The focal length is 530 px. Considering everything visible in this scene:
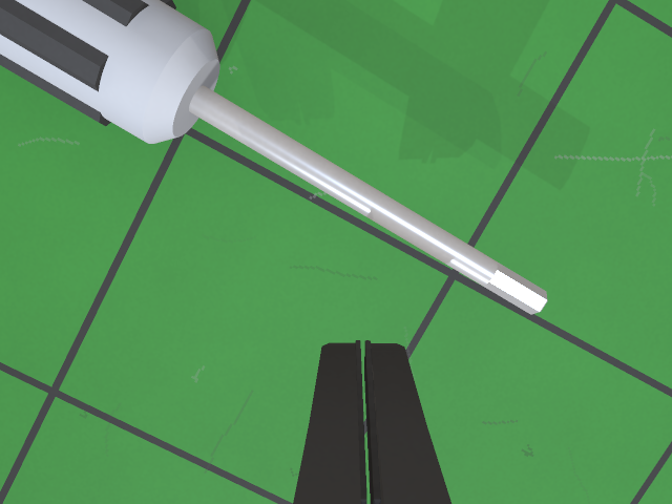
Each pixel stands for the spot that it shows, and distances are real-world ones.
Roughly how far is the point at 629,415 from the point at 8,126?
12.5 centimetres

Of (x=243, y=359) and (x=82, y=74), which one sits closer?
(x=82, y=74)

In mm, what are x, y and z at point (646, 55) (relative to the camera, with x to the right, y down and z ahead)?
(54, -34, 91)

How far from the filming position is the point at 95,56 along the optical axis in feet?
0.233

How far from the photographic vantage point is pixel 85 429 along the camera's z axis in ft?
0.330

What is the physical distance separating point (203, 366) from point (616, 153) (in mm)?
84

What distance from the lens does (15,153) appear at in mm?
93

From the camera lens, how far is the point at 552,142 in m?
0.093

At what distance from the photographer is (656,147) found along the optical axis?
9.3cm

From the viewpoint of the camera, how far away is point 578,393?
0.328ft

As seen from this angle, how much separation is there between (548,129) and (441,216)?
2.4 cm

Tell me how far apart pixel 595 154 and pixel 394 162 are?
0.118 feet

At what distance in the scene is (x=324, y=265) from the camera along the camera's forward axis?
9.6 centimetres

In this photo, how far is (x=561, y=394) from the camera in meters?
0.100

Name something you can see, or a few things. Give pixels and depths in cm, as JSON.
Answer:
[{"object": "screwdriver", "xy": [162, 92], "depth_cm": 7.3}]

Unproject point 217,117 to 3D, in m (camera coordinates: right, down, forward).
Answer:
(-0.018, -0.020, 0.080)
